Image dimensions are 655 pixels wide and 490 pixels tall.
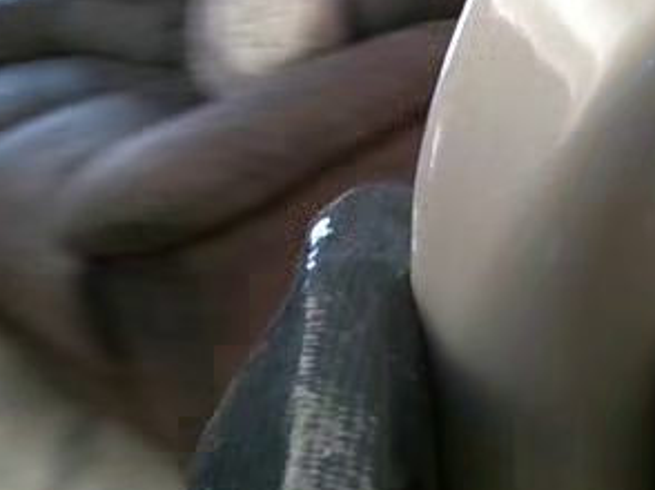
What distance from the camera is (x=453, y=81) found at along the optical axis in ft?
0.216

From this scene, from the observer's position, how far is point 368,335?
6.5 centimetres

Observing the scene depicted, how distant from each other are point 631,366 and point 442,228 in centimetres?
1.7

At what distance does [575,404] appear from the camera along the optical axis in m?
0.065

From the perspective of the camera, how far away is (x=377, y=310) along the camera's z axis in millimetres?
67

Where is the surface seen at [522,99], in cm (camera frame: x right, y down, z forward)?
(1.3, -1.0, 5.9)

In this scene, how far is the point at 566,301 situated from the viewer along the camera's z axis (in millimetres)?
60

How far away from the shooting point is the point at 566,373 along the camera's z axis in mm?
63

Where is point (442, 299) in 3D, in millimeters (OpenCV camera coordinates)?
(9, 4, 66)

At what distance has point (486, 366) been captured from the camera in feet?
0.213

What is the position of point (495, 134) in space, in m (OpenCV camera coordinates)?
(0.012, -0.008, 0.060)

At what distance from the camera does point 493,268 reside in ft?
0.201

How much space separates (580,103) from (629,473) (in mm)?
33

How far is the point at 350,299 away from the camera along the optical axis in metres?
0.068
